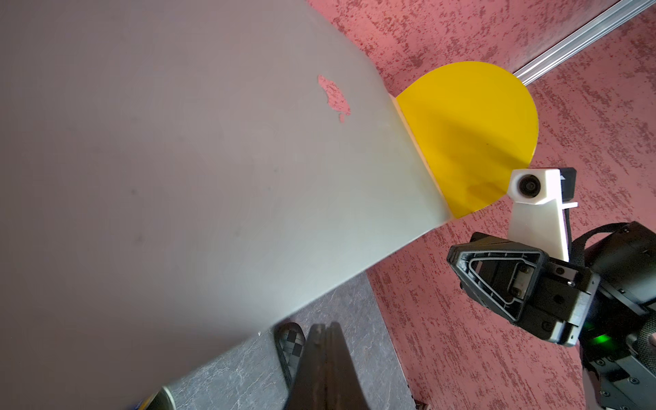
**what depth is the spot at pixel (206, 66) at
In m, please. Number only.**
0.091

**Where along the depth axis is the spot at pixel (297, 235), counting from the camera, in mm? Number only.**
88

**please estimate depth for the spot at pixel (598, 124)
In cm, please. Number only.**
51.8

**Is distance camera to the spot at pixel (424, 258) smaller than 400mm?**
No.

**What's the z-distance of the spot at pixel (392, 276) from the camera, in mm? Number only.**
842

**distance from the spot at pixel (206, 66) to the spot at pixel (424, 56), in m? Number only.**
0.414

